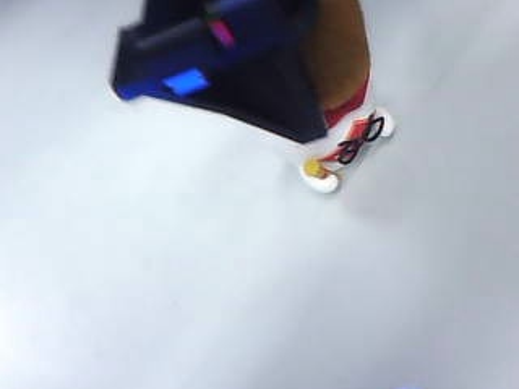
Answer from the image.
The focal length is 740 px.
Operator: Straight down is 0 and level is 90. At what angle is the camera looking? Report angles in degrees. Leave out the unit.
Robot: 34
